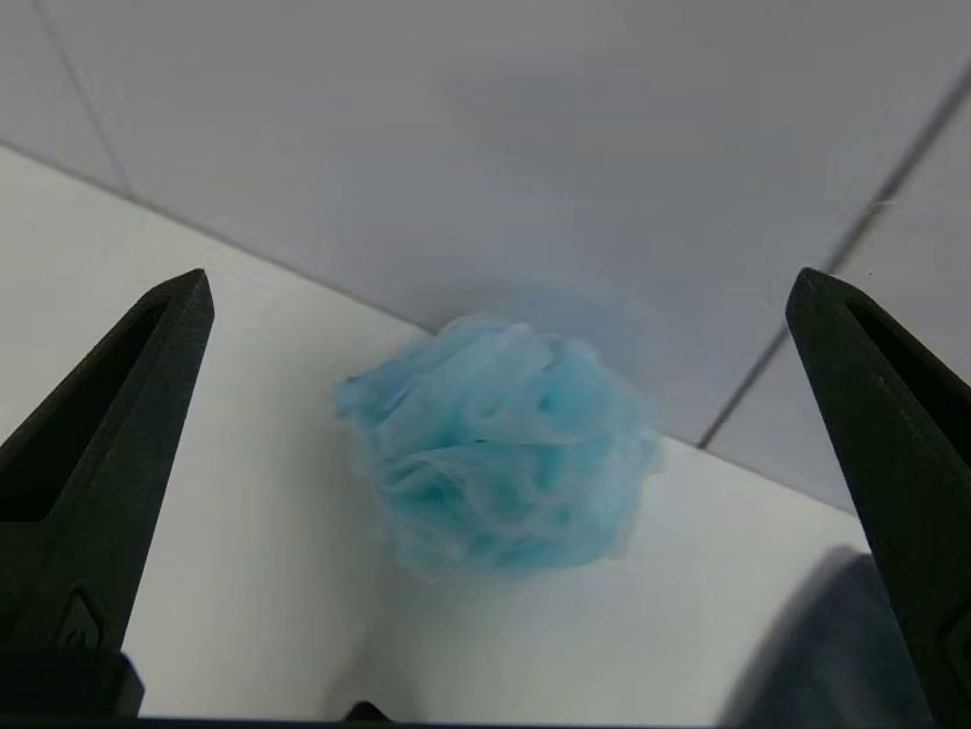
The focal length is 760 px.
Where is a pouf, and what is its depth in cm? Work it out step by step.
Position in the image: (499, 443)
Opposite edges: (377, 501), (640, 395)
Size in the image = sqrt((640 - 377)^2 + (501 - 395)^2) = 284 px
Actual size: about 13.9 cm
Distance = focal length * actual size / size in the image = 760 * 13.9 / 284 = 37.2 cm
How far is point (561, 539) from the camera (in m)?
0.357
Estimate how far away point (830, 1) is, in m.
0.217
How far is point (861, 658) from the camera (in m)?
0.347
